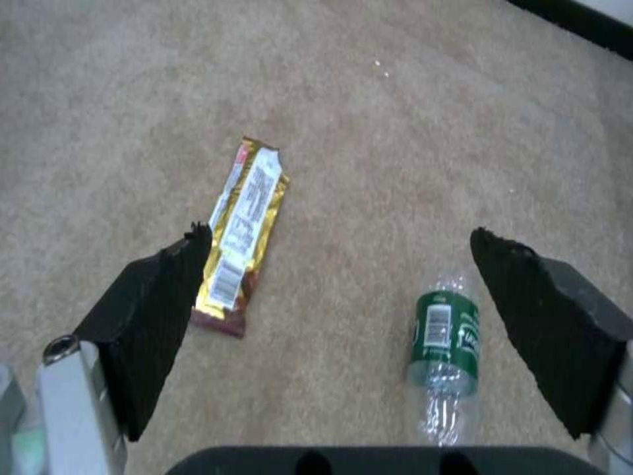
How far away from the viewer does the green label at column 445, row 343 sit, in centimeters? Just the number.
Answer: 27.2
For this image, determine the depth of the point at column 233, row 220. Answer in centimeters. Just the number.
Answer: 34.0
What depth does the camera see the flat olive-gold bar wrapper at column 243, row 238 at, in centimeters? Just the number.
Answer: 33.3
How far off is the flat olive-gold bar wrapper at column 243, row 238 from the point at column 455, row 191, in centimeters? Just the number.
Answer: 30.4
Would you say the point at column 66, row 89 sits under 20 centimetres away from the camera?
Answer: no
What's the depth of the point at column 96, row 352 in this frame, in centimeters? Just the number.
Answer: 6.7
